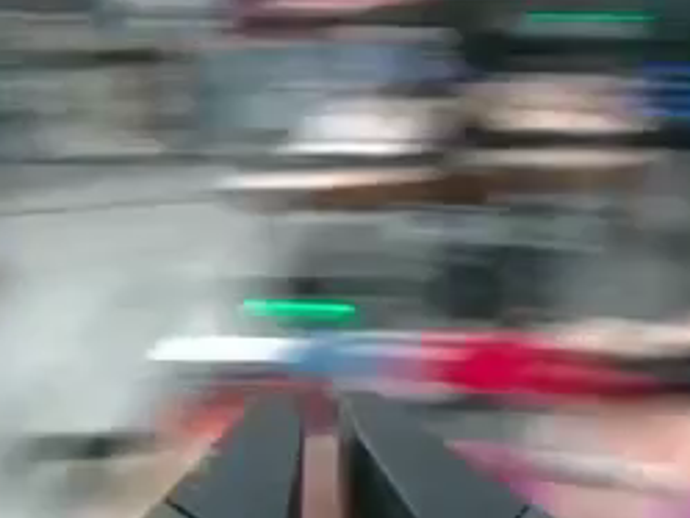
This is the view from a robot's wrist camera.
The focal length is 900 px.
How far from the surface at (281,209) is the surface at (153,103), in cm? A rough figure will do. Digits only. 286
Who's farther from the camera here, the surface at (281,209) or the surface at (76,306)? surface at (76,306)
Looking at this photo, what's the depth of the surface at (153,103), in cm? A rough figure will do. Digits only. 468
Which one's further back, the surface at (173,511) or the surface at (162,23)? surface at (162,23)
